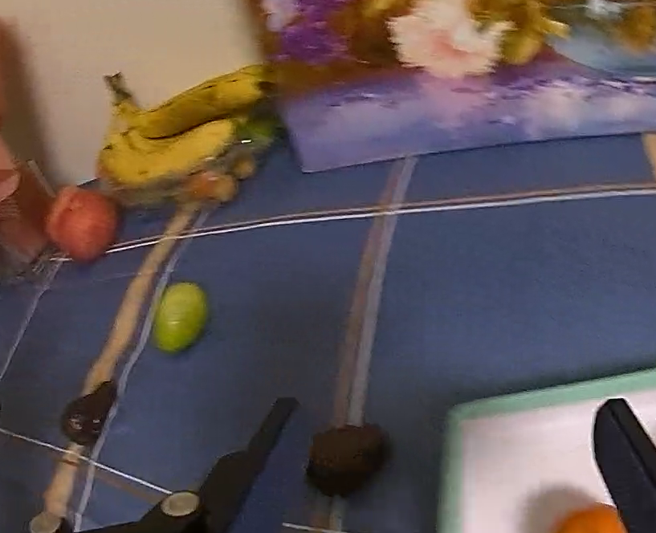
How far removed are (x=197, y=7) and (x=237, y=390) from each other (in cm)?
37.0

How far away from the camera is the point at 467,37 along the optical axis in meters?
0.320

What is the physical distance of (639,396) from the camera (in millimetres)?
185

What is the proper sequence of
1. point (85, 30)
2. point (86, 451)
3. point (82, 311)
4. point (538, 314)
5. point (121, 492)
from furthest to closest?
point (85, 30) > point (82, 311) > point (86, 451) > point (121, 492) > point (538, 314)

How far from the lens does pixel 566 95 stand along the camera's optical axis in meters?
0.317

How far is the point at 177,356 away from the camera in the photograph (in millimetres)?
345

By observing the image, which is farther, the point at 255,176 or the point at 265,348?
the point at 255,176

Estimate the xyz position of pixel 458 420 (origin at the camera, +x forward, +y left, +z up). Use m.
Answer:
(0.203, -0.055, -0.068)

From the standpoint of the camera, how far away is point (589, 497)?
176 mm

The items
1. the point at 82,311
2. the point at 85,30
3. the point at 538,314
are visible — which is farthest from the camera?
the point at 85,30

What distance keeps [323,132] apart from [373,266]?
147 millimetres

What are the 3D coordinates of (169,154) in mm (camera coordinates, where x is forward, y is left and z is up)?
(443, 153, 103)

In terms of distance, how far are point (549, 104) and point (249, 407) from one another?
29.7 centimetres

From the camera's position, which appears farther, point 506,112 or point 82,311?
point 82,311

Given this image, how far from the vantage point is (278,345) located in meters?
0.311

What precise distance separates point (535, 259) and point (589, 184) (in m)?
0.078

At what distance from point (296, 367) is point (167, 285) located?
0.553 ft

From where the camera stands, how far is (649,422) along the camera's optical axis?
0.599 ft

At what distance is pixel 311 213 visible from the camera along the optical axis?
388 millimetres

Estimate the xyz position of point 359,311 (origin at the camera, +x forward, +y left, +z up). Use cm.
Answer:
(30.2, -1.9, -2.7)

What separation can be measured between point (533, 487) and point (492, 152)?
0.257 m

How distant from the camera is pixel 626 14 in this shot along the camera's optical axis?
26.4 cm
